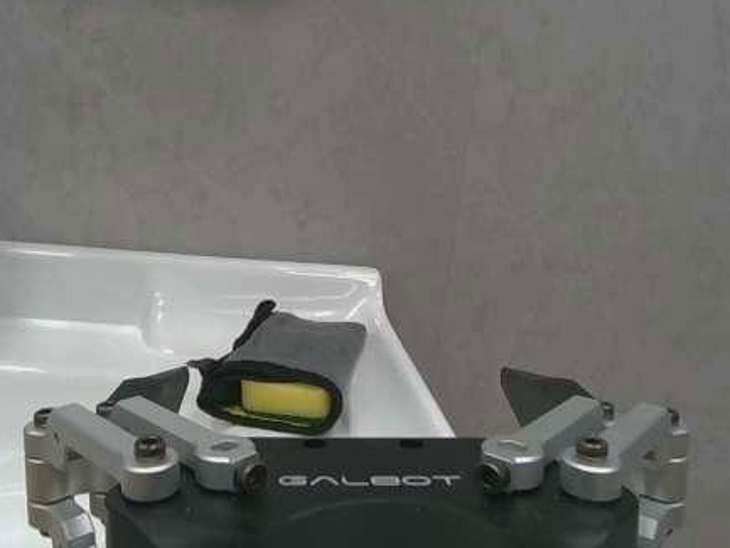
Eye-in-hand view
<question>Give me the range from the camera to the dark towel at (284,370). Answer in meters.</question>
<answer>0.488</answer>
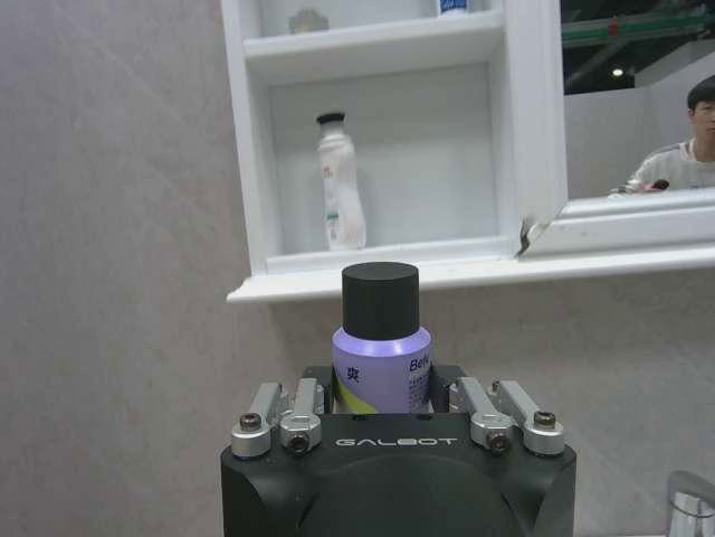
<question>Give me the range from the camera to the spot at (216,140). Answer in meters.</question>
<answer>0.565</answer>
